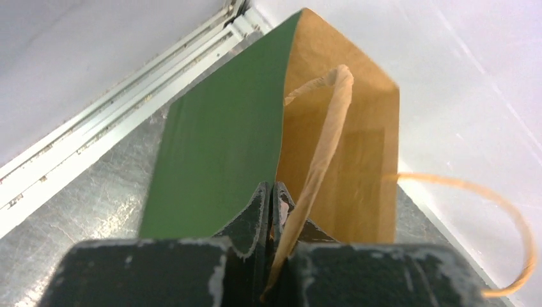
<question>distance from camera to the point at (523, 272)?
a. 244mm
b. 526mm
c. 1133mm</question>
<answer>b</answer>
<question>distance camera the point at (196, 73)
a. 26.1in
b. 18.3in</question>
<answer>b</answer>
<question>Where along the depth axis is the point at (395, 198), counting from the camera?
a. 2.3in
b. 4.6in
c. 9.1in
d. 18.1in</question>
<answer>c</answer>
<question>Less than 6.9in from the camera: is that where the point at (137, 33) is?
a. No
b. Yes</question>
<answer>a</answer>
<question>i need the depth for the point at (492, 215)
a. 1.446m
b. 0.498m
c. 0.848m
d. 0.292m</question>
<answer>b</answer>
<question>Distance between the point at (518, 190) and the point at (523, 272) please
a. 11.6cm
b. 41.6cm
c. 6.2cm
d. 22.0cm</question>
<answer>d</answer>
